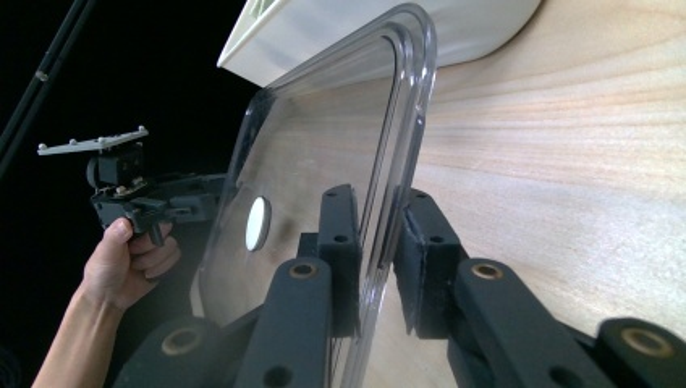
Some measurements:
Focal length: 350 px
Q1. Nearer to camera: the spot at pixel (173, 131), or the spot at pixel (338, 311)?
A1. Closer: the spot at pixel (338, 311)

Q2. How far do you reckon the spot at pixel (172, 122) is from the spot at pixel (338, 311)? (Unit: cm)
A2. Roughly 107.4 cm in a straight line.

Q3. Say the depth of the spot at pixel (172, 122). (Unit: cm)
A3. 100.9 cm from the camera.

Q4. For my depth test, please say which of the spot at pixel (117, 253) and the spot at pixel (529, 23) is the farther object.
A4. Probably the spot at pixel (117, 253).

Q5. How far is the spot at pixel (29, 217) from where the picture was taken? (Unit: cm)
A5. Roughly 89.6 cm.

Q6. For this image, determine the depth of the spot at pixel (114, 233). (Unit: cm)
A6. 33.5 cm, roughly.

